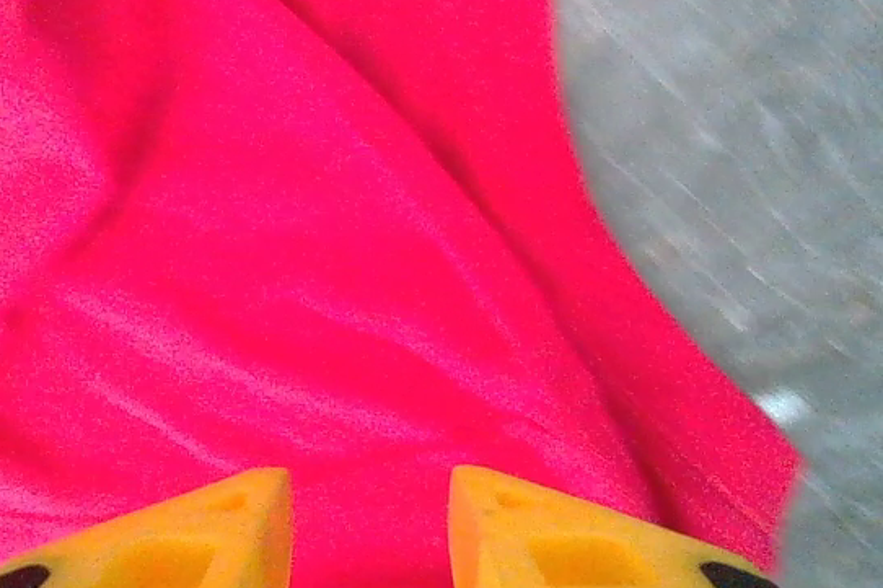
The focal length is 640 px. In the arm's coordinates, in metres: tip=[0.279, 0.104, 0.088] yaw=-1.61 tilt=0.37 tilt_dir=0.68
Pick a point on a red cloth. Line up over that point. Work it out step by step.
Red cloth: pixel (215, 197)
Where the gripper would land: (441, 347)
Offset right in the image ≈ -0.059 m
Offset up in the image ≈ 0.037 m
Image right, in the arm's axes = (cos(yaw), sin(yaw)) = (cos(-1.61), sin(-1.61)) = (-0.039, -0.999)
Image up, in the arm's axes = (-sin(yaw), cos(yaw)) = (0.999, -0.039)
Move = offset right × image right + offset up × image up = -0.059 × (-0.039, -0.999) + 0.037 × (0.999, -0.039) = (0.039, 0.057) m
Target = tip + move = (0.279, 0.104) + (0.039, 0.057) = (0.318, 0.161) m
Distance to move = √(0.039² + 0.057²) = 0.069 m
Lined up already (within 0.02 m)? 0.069 ≥ 0.02, so no
